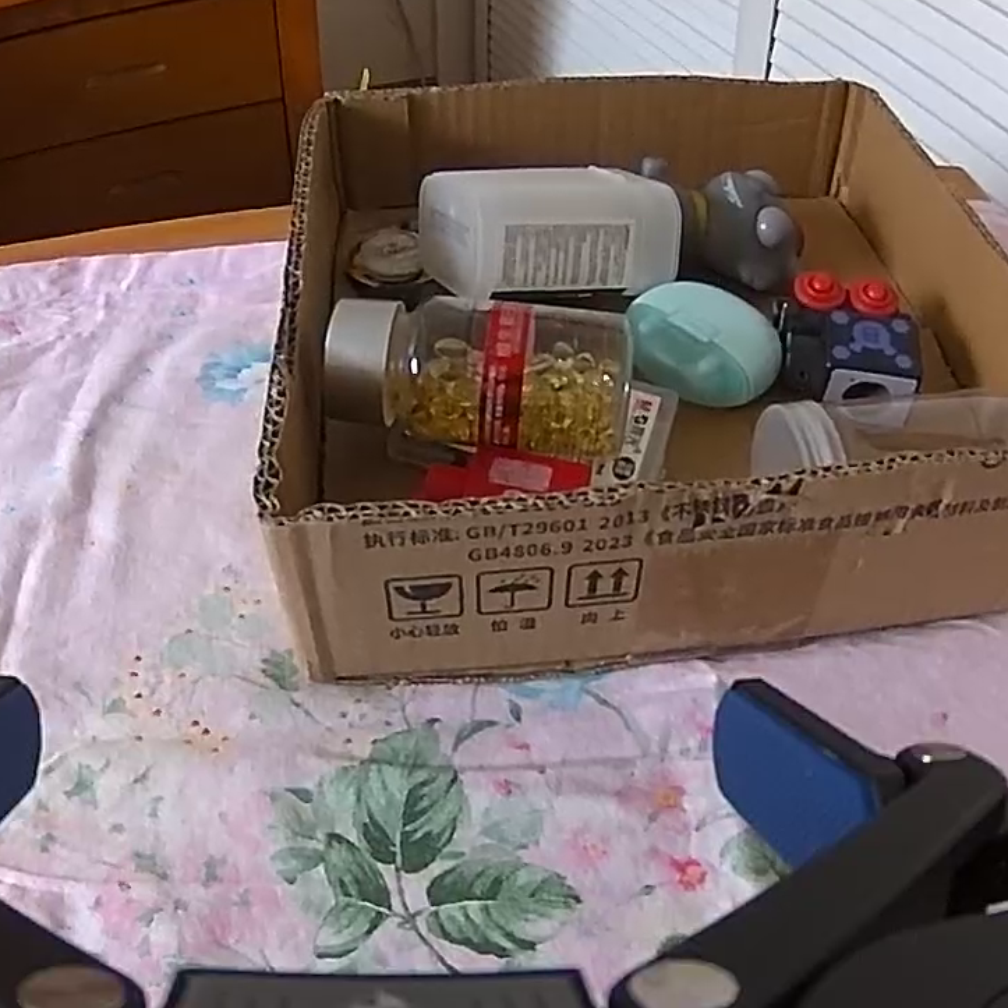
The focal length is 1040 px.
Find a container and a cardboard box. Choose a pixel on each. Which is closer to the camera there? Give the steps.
Container: pixel (462, 377), depth: about 30.6 cm
Cardboard box: pixel (703, 559), depth: about 26.7 cm
Comparison: 26.7 < 30.6
Answer: cardboard box
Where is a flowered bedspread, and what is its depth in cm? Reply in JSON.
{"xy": [52, 520], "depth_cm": 36.2}
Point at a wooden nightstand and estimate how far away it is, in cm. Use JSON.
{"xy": [128, 74], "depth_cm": 111.2}
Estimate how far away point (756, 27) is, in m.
0.815
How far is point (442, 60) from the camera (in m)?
1.636
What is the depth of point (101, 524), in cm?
36.0
